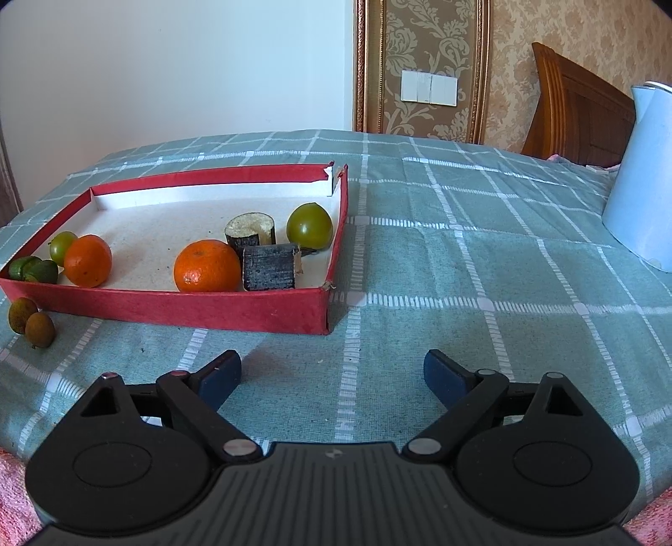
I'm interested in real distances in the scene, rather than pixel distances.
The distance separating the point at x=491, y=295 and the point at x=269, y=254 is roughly 154 mm.
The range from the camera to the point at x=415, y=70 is 692 mm.
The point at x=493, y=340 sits 173 mm from the camera.
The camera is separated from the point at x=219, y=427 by 63 mm.
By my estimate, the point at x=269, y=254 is 181 mm from the camera.
